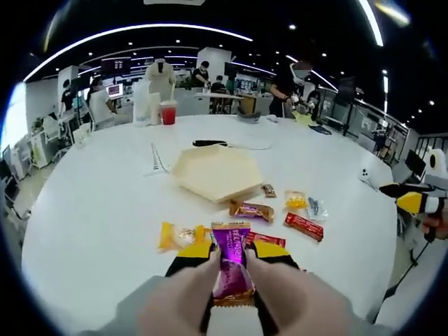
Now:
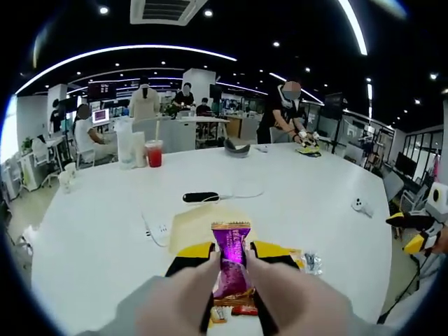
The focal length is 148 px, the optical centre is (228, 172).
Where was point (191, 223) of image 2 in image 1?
[198, 160]
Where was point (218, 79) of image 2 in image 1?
[233, 59]
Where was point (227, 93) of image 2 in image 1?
[242, 74]
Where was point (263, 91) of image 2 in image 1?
[279, 73]
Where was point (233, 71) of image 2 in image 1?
[249, 51]
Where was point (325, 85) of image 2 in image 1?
[342, 72]
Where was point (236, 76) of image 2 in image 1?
[251, 57]
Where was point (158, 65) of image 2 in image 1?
[173, 44]
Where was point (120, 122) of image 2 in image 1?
[138, 82]
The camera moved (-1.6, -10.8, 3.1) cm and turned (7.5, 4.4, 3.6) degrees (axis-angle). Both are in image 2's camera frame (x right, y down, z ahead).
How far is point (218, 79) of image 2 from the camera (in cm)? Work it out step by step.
Match in image 1: (233, 59)
Lens distortion: too large to triangulate
Estimated depth ≈ 516.6 cm
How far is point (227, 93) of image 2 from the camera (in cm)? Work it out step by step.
Match in image 1: (242, 74)
Lens distortion: too large to triangulate
Estimated depth ≈ 537.9 cm
